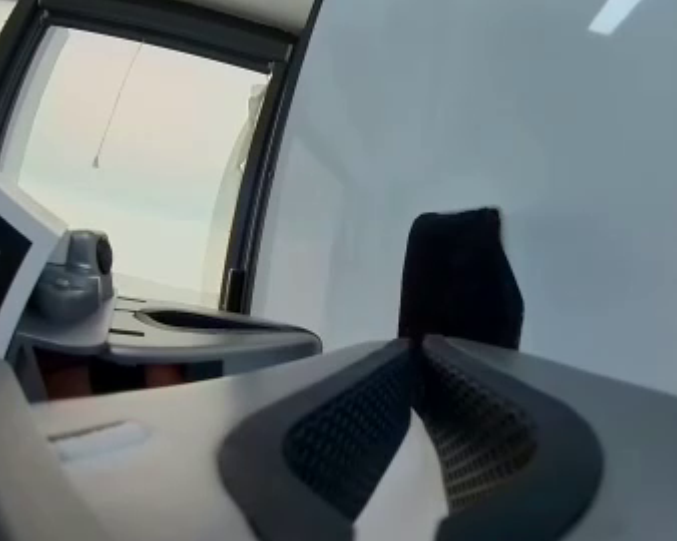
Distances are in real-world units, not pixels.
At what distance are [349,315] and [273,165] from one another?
20.8 cm

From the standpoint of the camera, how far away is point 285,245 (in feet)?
1.07

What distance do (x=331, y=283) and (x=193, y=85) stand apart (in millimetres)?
815

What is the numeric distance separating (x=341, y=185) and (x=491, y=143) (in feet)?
0.47

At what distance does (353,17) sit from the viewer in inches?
10.87

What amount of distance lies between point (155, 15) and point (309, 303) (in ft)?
3.11

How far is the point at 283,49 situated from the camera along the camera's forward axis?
29.33 inches

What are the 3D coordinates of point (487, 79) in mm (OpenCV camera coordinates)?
(105, -137, 171)

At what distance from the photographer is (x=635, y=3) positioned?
0.09m

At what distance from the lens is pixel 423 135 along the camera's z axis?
211mm

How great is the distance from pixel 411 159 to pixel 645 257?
0.17m

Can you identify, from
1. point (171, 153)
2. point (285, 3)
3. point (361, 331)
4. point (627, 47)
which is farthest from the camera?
point (171, 153)

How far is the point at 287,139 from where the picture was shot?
34.1cm

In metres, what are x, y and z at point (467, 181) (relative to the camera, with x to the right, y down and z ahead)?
(0.087, -0.059, 0.186)

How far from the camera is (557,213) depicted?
14.5 centimetres

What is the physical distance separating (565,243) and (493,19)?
0.19 meters

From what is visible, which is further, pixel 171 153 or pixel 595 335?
pixel 171 153

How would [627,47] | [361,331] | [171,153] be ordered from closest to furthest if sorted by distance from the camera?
[627,47]
[361,331]
[171,153]

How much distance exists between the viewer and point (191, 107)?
0.77 metres

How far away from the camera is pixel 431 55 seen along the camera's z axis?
20.4 centimetres

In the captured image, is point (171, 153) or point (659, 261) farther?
point (171, 153)

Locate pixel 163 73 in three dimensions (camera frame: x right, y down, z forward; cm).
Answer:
(-53.0, -51.0, 71.6)

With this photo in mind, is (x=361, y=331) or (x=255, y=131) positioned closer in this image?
(x=361, y=331)
